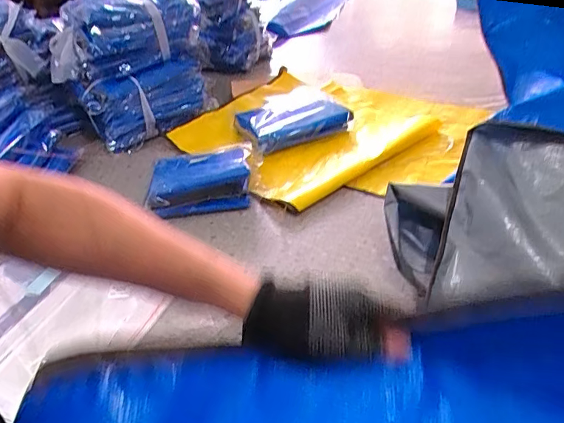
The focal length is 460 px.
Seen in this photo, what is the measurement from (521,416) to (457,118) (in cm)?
108.8

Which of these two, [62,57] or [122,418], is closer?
[122,418]

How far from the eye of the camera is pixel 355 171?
3.407 ft

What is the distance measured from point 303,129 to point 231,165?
10.28 inches

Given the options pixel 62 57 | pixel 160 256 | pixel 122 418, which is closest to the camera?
pixel 122 418

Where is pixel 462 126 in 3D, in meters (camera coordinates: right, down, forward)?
(0.481, -0.227, 1.223)

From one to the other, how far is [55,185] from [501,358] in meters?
0.356

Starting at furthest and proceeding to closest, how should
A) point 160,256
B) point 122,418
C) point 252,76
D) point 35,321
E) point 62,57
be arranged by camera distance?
point 252,76, point 62,57, point 35,321, point 160,256, point 122,418

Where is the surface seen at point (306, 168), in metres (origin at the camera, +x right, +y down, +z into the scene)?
(0.059, -0.105, 1.106)

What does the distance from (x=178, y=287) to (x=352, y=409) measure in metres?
0.162

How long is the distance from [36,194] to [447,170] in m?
0.923

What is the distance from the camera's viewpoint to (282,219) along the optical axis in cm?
96.9

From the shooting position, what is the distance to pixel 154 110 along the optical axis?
1282 millimetres

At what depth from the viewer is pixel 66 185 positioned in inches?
15.00

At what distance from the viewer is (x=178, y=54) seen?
131.5cm

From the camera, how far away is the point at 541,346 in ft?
0.893

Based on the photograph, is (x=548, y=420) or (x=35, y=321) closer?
(x=548, y=420)

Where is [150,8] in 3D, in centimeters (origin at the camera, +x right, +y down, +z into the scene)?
(-33.7, -52.0, 117.1)

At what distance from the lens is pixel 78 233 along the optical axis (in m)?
0.371

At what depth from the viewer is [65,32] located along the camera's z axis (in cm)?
119.5

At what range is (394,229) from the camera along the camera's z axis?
837 millimetres

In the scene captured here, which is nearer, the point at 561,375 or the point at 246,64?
the point at 561,375

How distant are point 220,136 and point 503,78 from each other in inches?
30.43
